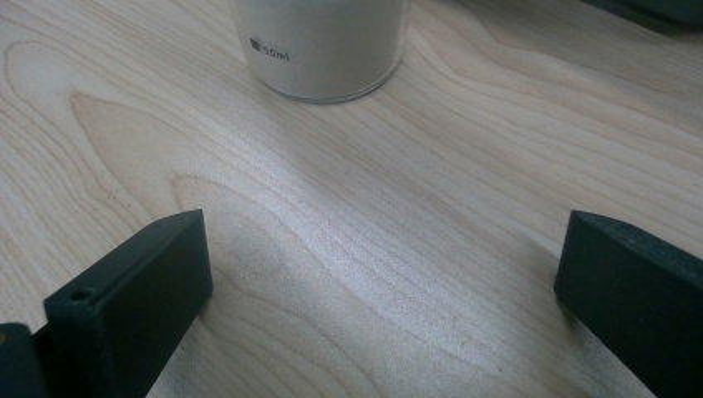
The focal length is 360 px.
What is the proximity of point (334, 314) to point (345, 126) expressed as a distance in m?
0.056

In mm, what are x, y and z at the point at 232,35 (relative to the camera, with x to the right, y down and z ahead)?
(-43, -60, 132)

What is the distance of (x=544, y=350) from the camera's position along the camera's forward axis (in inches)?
3.18

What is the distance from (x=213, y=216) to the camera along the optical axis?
3.84 inches

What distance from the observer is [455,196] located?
3.90 inches

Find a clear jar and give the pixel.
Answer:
(322, 43)

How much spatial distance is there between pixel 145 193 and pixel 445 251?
0.275ft

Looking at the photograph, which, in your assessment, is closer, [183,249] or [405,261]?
[183,249]

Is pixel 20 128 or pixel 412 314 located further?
pixel 20 128

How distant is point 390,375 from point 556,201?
0.210 feet

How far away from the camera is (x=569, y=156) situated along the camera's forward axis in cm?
10.5

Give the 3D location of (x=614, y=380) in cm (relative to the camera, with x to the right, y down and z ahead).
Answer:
(5.7, 3.9, 7.7)

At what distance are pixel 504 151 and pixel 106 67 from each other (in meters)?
0.136

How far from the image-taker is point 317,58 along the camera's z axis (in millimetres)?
97

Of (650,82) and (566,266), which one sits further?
(650,82)

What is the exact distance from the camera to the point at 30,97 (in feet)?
0.392

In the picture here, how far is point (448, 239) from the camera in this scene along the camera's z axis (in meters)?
0.093

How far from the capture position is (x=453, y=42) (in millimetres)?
128
